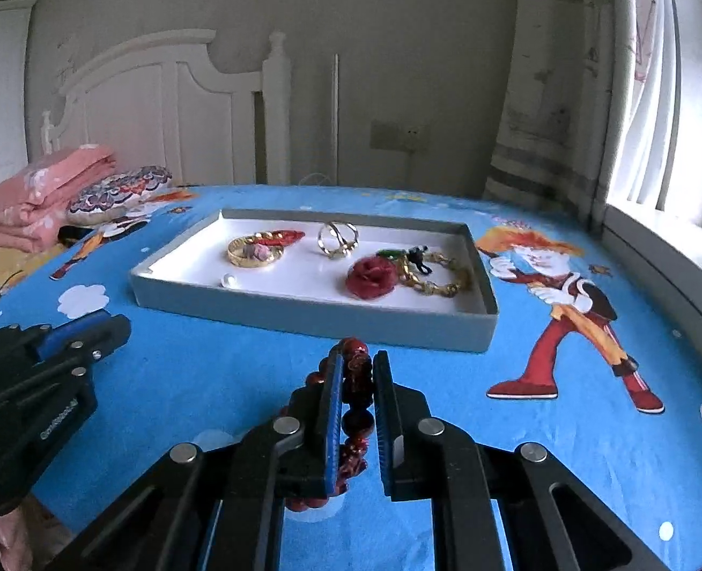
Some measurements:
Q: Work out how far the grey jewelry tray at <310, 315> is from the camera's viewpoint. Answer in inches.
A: About 8.7 in.
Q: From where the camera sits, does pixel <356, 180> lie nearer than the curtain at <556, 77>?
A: No
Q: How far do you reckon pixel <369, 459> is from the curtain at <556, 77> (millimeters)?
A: About 789 mm.
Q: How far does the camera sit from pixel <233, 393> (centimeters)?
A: It's 18.4 cm away.
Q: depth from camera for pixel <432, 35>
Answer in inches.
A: About 30.2 in from the camera.
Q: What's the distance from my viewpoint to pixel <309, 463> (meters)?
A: The camera is 0.068 m from pixel <309, 463>.
